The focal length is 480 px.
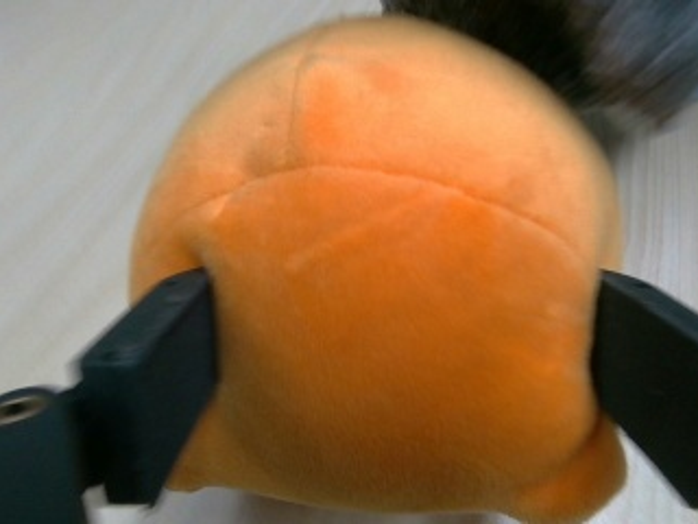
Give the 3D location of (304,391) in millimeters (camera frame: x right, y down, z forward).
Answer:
(-8, 22, 81)

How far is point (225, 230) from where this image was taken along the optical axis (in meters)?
0.082

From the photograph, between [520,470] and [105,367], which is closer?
[105,367]

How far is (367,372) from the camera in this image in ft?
0.257

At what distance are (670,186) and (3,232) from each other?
0.307 meters

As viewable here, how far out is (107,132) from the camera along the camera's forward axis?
0.864ft

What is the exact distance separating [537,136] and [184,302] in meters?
0.067

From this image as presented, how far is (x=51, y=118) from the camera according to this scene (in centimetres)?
27.7

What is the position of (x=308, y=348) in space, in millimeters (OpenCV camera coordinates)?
(-7, 14, 79)

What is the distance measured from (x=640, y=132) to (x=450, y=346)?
21.2 centimetres

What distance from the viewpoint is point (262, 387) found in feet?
0.272

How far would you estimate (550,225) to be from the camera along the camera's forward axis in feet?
0.258

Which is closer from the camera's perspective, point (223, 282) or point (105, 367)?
point (105, 367)

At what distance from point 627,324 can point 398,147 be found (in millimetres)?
48

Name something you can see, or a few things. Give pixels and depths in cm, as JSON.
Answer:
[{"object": "ball", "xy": [374, 317], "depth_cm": 7.7}]

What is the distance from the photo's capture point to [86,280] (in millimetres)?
203

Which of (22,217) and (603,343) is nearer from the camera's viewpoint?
(603,343)

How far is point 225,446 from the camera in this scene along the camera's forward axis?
0.293ft
